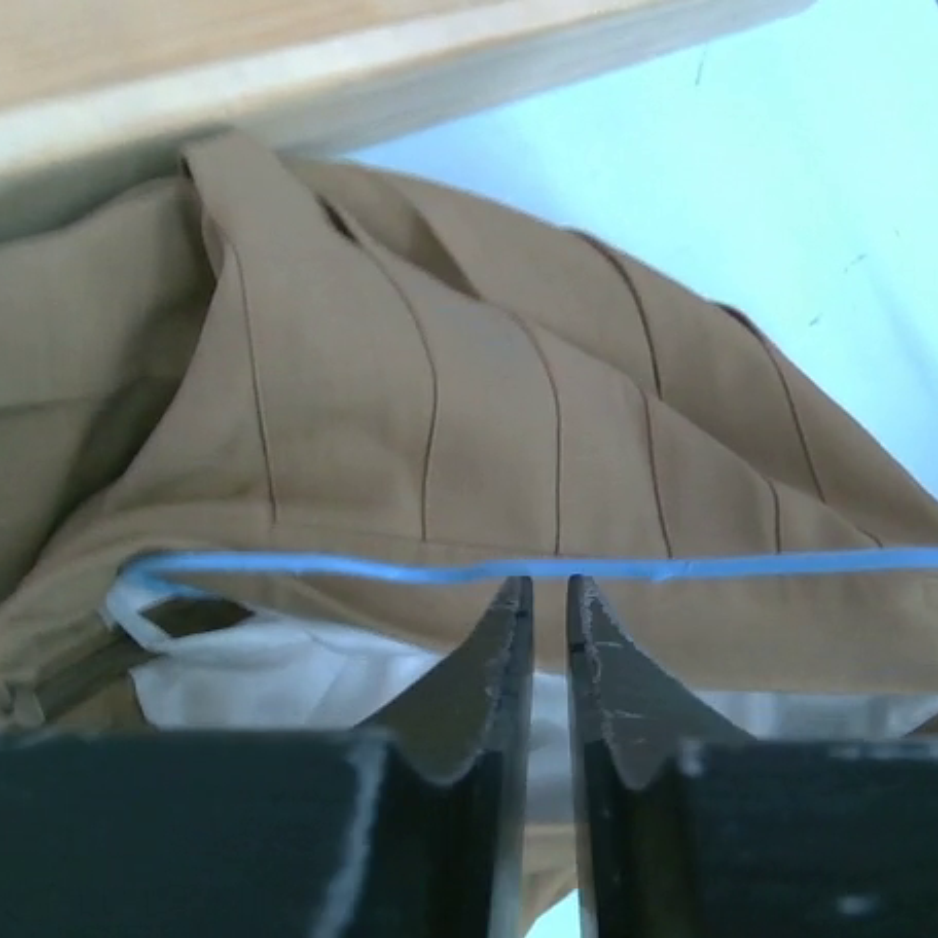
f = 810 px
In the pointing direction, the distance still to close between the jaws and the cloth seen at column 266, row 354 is 7 cm.
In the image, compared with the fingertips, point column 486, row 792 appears lower.
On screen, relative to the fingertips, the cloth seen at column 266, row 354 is higher.
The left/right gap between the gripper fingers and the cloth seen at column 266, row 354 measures 7 cm left.
